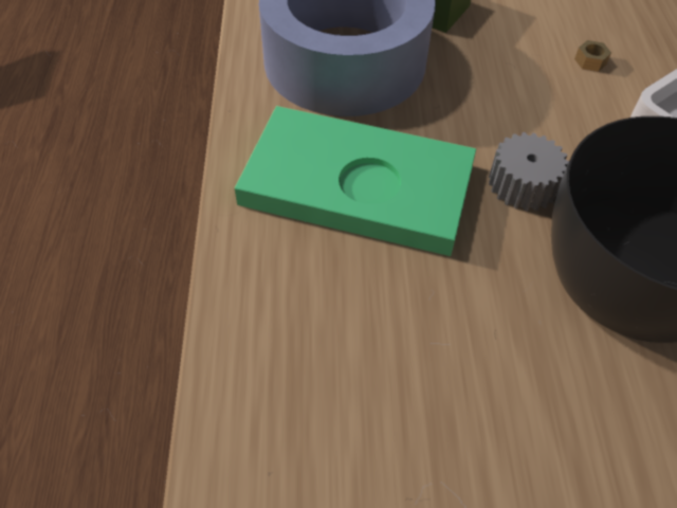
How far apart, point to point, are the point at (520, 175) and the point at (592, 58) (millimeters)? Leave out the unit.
138

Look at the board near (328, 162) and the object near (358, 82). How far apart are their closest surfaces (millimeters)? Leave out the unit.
17

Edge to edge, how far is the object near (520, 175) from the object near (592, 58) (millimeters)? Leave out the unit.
100

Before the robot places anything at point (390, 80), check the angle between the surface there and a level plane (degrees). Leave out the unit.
90

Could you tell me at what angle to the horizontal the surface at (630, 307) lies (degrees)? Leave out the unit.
85

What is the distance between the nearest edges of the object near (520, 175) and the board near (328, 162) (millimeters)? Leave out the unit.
11

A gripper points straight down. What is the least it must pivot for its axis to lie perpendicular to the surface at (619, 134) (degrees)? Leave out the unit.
89

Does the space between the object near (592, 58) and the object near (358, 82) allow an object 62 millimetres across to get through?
Yes

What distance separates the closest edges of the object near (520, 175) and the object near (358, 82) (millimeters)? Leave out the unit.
78

